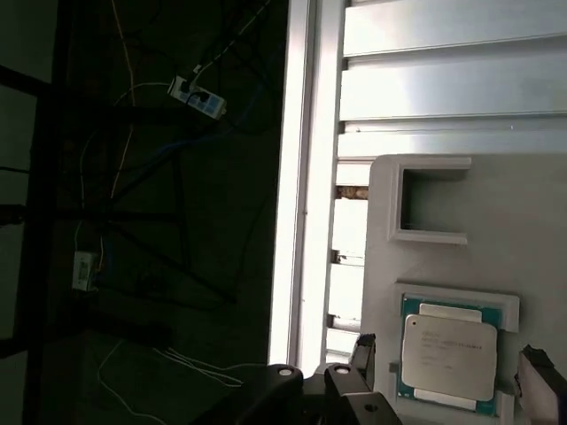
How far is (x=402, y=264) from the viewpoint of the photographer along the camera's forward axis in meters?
0.177

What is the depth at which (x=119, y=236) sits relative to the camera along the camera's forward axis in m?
1.228

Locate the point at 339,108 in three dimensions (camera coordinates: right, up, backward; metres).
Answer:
(0.032, 0.061, -0.191)

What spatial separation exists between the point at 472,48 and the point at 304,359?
182 mm

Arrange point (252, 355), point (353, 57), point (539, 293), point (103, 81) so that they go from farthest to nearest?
point (103, 81)
point (252, 355)
point (353, 57)
point (539, 293)

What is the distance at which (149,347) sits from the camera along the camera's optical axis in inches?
46.38

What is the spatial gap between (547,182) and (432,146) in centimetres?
5.2

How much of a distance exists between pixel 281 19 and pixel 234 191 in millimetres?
532

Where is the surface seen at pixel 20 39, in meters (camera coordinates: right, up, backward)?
(-0.839, 0.578, -1.117)

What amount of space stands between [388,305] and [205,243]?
3.193 feet

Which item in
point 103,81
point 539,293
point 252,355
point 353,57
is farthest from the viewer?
point 103,81

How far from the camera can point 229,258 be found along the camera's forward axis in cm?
107.4

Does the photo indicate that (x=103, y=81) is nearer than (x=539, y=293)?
No

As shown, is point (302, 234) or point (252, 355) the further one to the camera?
point (252, 355)

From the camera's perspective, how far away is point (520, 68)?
16.6 cm

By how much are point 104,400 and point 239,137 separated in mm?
1043

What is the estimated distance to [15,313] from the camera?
49.05 inches

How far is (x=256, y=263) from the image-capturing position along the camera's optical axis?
104.1cm

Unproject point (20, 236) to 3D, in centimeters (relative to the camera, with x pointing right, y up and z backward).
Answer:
(-89.6, -6.0, -119.2)

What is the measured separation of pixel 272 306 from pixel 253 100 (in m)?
0.961

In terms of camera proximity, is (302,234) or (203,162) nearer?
(302,234)

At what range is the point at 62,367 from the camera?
1302mm

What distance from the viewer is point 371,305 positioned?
181mm
